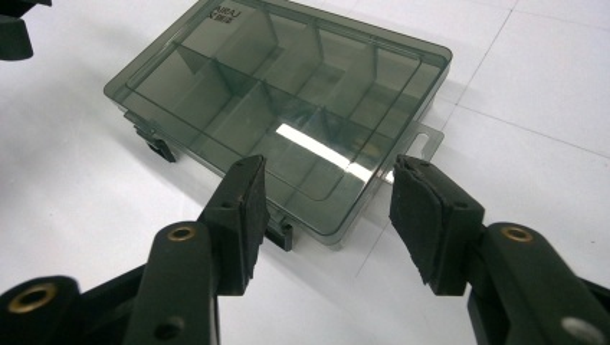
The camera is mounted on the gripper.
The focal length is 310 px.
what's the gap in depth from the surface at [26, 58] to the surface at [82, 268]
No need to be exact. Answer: 38 mm.
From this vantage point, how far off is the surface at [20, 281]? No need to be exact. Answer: 222 mm.
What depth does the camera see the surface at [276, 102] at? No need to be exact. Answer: 218 mm.
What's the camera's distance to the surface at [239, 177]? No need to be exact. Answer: 91 mm.
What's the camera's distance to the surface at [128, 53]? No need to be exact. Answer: 316 mm.
